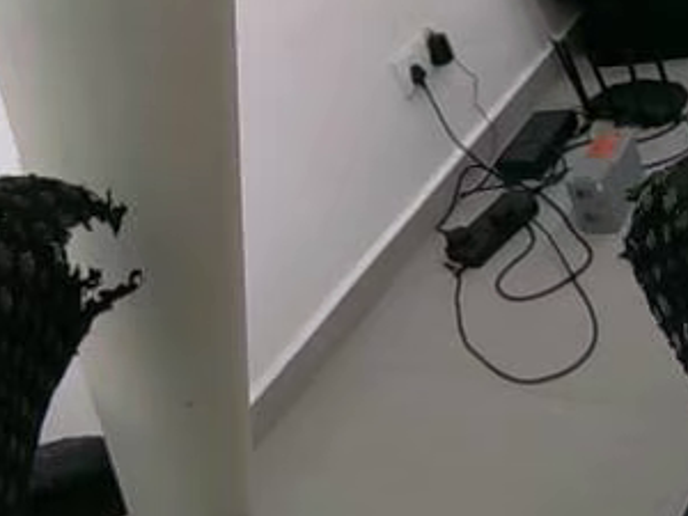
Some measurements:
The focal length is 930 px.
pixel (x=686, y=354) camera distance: 9.6 cm
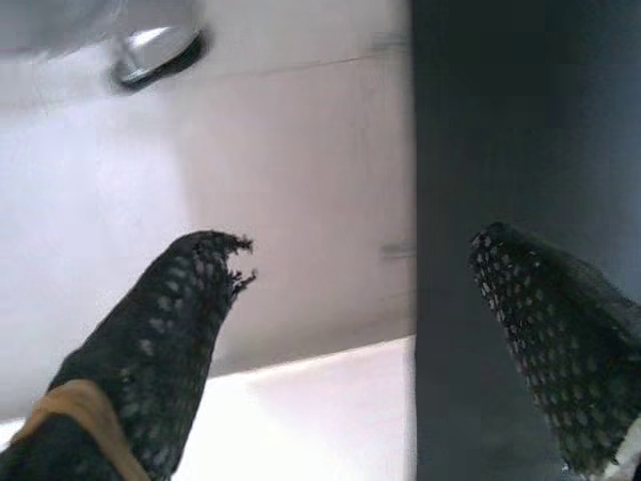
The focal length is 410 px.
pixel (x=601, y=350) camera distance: 6.1 cm
